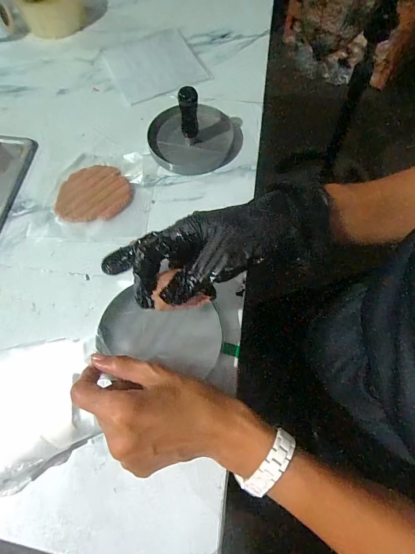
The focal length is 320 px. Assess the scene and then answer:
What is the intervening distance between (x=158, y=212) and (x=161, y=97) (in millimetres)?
194

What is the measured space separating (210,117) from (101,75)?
18.6 centimetres

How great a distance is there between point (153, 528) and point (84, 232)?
290 mm

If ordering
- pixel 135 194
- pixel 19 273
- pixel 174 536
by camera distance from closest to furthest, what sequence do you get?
pixel 174 536
pixel 19 273
pixel 135 194

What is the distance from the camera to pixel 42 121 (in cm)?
44.0

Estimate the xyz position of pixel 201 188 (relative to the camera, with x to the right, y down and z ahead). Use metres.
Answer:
(-0.007, -0.108, 0.392)

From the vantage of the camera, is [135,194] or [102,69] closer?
[135,194]

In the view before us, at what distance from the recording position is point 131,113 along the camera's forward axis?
456 millimetres

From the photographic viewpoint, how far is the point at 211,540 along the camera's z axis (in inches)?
10.03

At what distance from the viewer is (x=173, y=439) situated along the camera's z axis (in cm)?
22.6

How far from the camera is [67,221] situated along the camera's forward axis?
371mm

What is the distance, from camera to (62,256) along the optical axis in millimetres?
356

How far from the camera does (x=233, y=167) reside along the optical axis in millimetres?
410

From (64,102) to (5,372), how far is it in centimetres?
37.3

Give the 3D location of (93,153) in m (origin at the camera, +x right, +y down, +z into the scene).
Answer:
(-0.147, -0.160, 0.418)

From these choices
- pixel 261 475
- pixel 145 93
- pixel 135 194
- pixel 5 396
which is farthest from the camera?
pixel 145 93

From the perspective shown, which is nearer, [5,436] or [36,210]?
[5,436]

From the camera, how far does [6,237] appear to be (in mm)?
371

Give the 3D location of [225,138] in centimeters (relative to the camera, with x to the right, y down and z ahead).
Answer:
(2.4, -18.3, 42.5)

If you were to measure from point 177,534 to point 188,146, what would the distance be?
408mm

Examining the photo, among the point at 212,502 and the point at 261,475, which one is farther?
the point at 212,502

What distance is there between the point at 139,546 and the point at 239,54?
24.52 inches

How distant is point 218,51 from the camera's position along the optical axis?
505 millimetres
